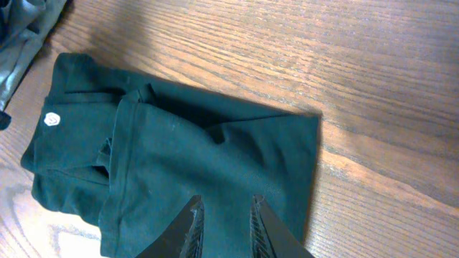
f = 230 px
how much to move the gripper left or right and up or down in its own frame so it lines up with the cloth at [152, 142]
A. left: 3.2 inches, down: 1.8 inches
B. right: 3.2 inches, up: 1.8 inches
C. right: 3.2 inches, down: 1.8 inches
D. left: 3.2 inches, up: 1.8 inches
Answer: A.
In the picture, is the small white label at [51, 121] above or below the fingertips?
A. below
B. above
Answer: B.
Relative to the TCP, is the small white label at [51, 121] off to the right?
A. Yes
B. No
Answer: B.
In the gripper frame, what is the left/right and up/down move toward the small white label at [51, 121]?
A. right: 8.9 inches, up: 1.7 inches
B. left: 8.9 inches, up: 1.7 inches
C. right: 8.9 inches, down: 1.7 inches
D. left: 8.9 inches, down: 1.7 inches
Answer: D.
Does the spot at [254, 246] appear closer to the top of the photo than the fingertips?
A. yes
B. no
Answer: B.
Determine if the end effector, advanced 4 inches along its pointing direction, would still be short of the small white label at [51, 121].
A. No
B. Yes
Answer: B.
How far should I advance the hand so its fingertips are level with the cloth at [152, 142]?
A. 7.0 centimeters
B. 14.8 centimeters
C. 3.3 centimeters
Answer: B.
